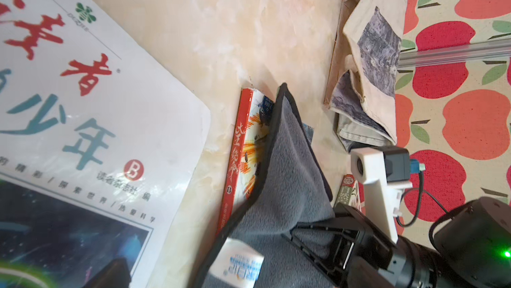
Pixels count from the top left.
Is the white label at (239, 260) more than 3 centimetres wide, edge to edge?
Yes.
